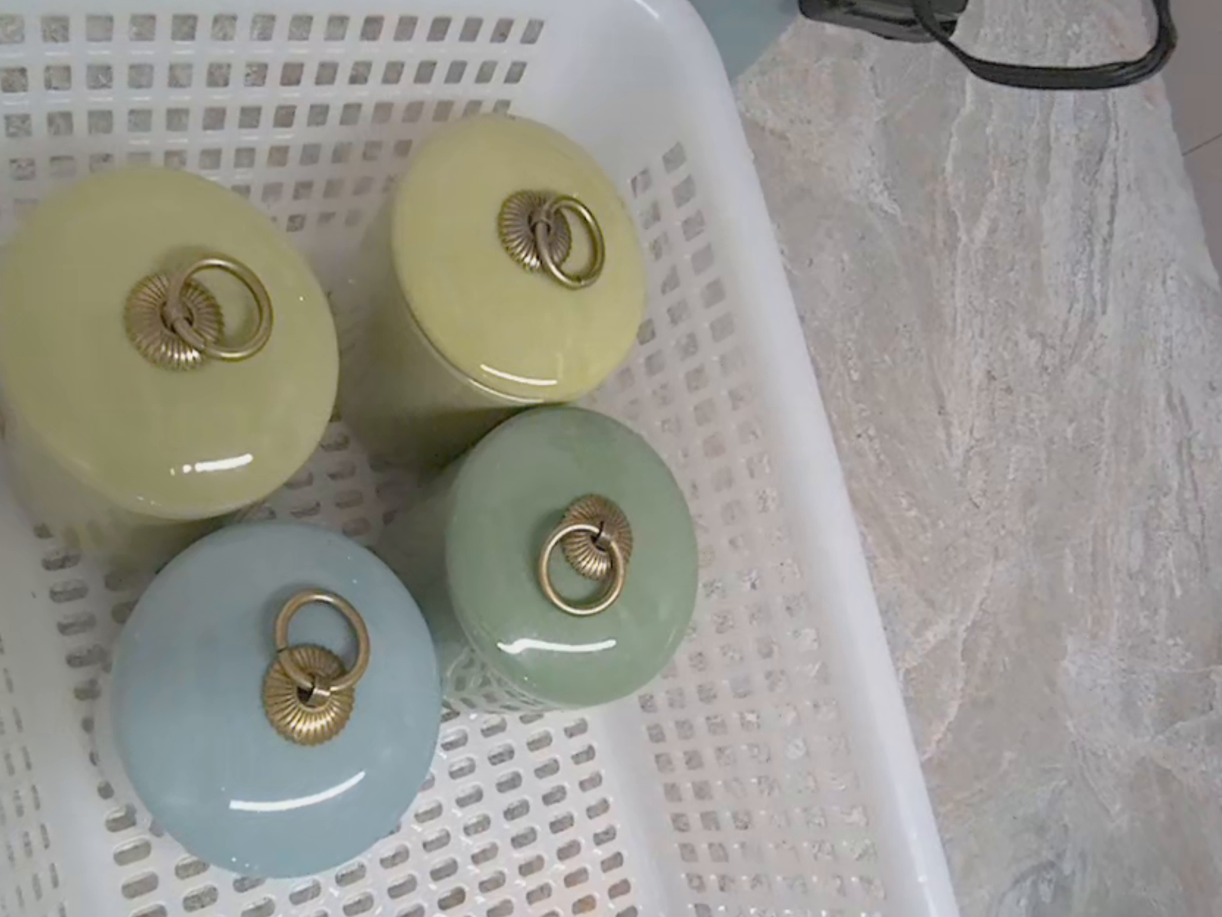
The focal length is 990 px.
> Horizontally speaking, is the green canister at pixel (548, 548) between the pale blue tea canister at pixel (275, 659) and the right edge of the image?
Yes
> To help a person at the camera spot the pale blue tea canister at pixel (275, 659), should I tell them it's right or left of the green canister at pixel (548, 548)?
Left
